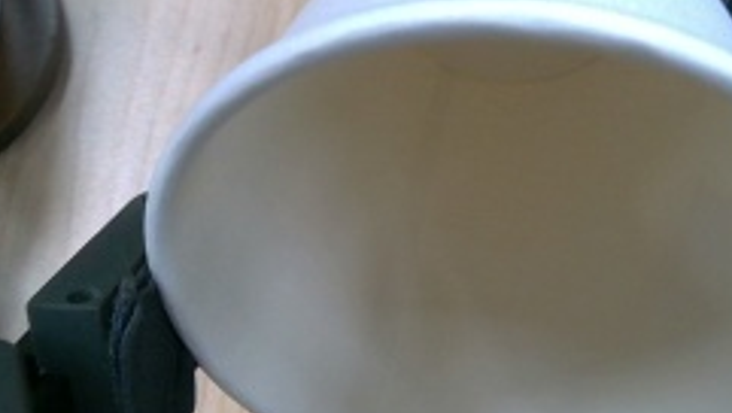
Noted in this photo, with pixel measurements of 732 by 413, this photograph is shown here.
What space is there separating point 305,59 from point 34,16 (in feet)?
0.614

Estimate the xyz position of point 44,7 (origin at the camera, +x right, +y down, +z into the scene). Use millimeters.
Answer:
(-99, -62, 207)

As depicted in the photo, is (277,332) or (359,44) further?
(277,332)

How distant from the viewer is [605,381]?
0.284 ft

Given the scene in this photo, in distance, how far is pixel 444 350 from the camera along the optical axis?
0.094 m

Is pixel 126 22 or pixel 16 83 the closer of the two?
pixel 16 83

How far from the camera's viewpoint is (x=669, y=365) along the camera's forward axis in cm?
8.1

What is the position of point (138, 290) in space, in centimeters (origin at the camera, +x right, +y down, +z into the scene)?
(-2.5, 0.9, 7.2)

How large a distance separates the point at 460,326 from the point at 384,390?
0.049 feet

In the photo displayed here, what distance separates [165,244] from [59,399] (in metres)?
0.018

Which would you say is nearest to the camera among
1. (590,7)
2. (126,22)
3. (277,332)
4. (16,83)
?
(590,7)

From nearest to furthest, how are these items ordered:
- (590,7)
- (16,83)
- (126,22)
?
(590,7)
(16,83)
(126,22)

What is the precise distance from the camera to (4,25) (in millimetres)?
202

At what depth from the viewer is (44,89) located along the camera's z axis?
203mm

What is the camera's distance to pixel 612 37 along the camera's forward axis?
46mm

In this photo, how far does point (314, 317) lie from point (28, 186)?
14.6 centimetres

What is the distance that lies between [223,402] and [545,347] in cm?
12.3

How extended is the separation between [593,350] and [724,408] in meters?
0.019

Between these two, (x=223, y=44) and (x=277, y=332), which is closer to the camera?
(x=277, y=332)

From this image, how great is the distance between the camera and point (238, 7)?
22.8 cm

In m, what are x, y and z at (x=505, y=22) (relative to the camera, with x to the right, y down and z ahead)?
(0.010, -0.013, 0.047)

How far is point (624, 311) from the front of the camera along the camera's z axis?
0.292 feet

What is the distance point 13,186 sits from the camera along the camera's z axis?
0.653ft
